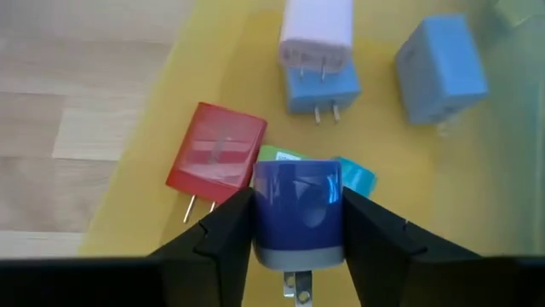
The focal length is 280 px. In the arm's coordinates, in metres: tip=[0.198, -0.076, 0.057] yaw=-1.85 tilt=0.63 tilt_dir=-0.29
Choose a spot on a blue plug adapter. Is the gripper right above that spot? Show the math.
Blue plug adapter: pixel (297, 207)
Where the gripper would land: (299, 200)
Offset right in the image ≈ -0.003 m
Offset up in the image ≈ -0.005 m
Image right, in the arm's axes = (cos(yaw), sin(yaw)) = (cos(-1.85), sin(-1.85)) = (-0.276, -0.961)
Image up, in the arm's axes = (-sin(yaw), cos(yaw)) = (0.961, -0.276)
Move = offset right × image right + offset up × image up = -0.003 × (-0.276, -0.961) + (-0.005) × (0.961, -0.276) = (-0.004, 0.004) m
New position = tip + move = (0.198, -0.076) + (-0.004, 0.004) = (0.194, -0.072) m
Length of the move = √((-0.004)² + 0.004²) = 0.006 m
Lined up (within 0.02 m)? 0.006 < 0.02, so yes
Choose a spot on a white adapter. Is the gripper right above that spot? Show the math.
White adapter: pixel (317, 30)
Where the gripper would land: (299, 200)
Offset right in the image ≈ 0.014 m
Offset up in the image ≈ 0.094 m
Image right, in the arm's axes = (cos(yaw), sin(yaw)) = (cos(-1.85), sin(-1.85)) = (-0.276, -0.961)
Image up, in the arm's axes = (-sin(yaw), cos(yaw)) = (0.961, -0.276)
Move = offset right × image right + offset up × image up = 0.014 × (-0.276, -0.961) + 0.094 × (0.961, -0.276) = (0.086, -0.039) m
New position = tip + move = (0.198, -0.076) + (0.086, -0.039) = (0.284, -0.115) m
Length of the move = √(0.086² + (-0.039)²) = 0.094 m
Lined up (within 0.02 m)? 0.094 ≥ 0.02, so no
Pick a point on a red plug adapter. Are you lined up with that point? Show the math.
Red plug adapter: pixel (217, 158)
Where the gripper would land: (299, 200)
Offset right in the image ≈ -0.042 m
Offset up in the image ≈ 0.027 m
Image right, in the arm's axes = (cos(yaw), sin(yaw)) = (cos(-1.85), sin(-1.85)) = (-0.276, -0.961)
Image up, in the arm's axes = (-sin(yaw), cos(yaw)) = (0.961, -0.276)
Move = offset right × image right + offset up × image up = -0.042 × (-0.276, -0.961) + 0.027 × (0.961, -0.276) = (0.038, 0.033) m
New position = tip + move = (0.198, -0.076) + (0.038, 0.033) = (0.236, -0.043) m
Length of the move = √(0.038² + 0.033²) = 0.050 m
Lined up (within 0.02 m)? 0.050 ≥ 0.02, so no
